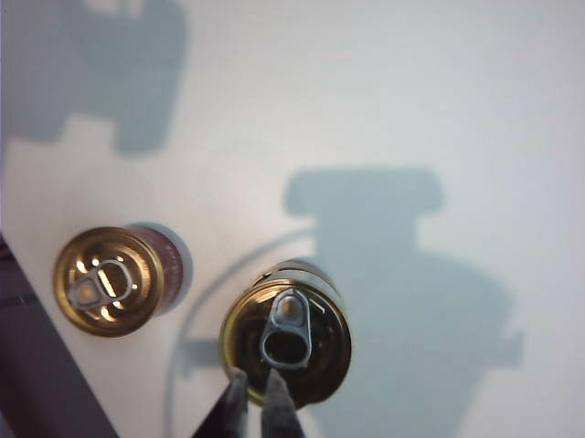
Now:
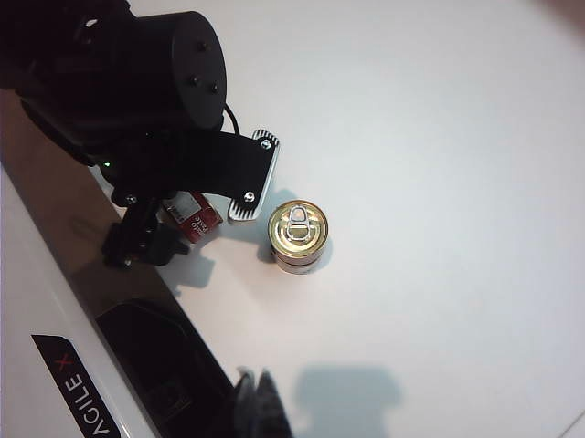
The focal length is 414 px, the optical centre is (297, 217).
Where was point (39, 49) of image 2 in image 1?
moved
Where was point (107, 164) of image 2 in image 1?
moved
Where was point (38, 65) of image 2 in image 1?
moved
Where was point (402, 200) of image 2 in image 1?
[509, 232]
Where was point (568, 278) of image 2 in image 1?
out of view
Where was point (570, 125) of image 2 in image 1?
out of view
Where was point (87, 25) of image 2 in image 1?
moved
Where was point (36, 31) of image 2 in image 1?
moved
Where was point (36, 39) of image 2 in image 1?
moved
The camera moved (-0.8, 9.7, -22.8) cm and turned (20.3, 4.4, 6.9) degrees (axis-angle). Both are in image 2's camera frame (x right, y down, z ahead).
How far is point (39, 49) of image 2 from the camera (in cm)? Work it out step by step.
Same point in image 1: it moved, so can't triangulate
Depth by eye ~ 20.6 cm
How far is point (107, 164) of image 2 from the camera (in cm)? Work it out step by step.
Same point in image 1: it moved, so can't triangulate
Depth by eye ~ 28.7 cm
